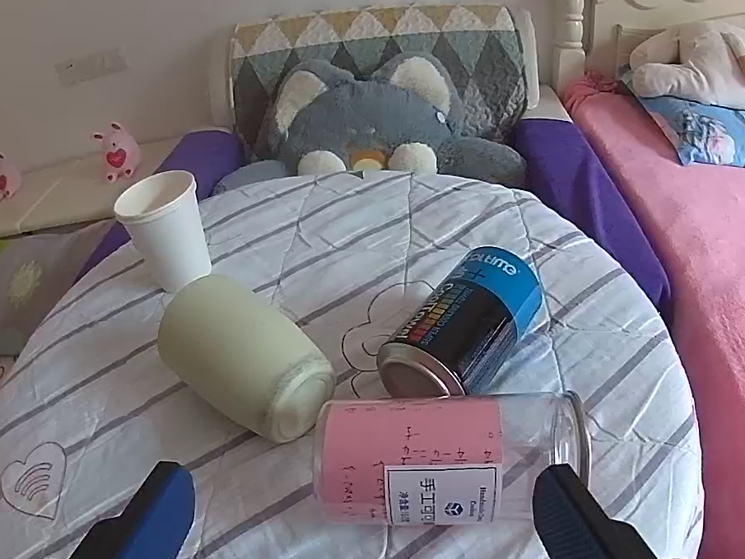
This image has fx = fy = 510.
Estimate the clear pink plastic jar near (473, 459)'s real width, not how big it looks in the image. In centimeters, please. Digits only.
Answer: 6.3
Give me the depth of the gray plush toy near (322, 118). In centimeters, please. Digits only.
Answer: 96.3
